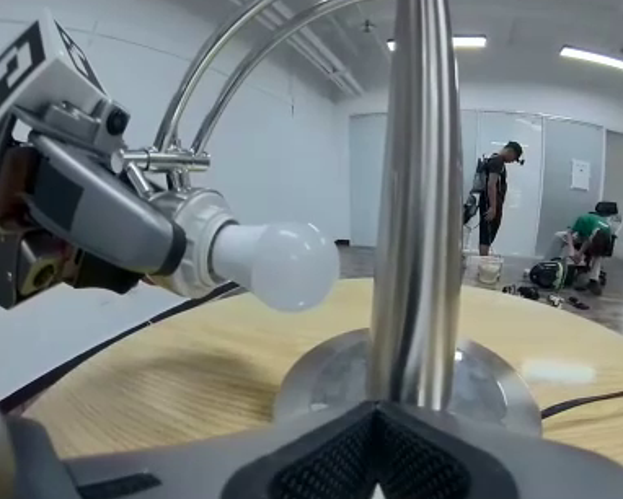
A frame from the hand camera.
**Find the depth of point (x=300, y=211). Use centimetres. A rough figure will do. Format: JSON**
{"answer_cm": 361}

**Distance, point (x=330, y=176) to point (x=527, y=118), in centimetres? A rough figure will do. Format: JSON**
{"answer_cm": 341}

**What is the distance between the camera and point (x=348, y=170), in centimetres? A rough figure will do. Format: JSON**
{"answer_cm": 449}

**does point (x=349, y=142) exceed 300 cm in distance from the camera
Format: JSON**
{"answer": true}

